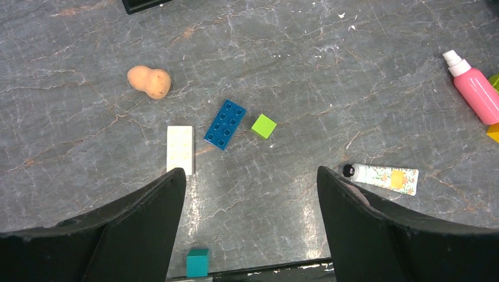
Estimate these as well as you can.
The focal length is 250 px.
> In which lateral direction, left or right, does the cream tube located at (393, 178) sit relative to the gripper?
Right.
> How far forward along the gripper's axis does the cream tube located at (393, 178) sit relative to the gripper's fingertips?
10.3cm.
